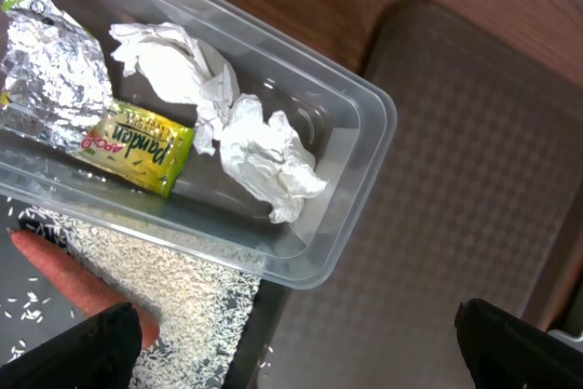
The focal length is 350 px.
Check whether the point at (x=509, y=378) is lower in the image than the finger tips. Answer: Yes.
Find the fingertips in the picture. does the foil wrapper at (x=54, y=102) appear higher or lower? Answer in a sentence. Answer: In the picture, the foil wrapper at (x=54, y=102) appears higher than the fingertips.
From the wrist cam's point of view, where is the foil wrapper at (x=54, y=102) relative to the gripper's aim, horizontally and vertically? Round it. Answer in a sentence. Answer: Adjust 17 centimetres left and 2 centimetres up.
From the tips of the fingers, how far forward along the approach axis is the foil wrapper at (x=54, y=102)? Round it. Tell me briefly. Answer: 17 centimetres along the approach axis.
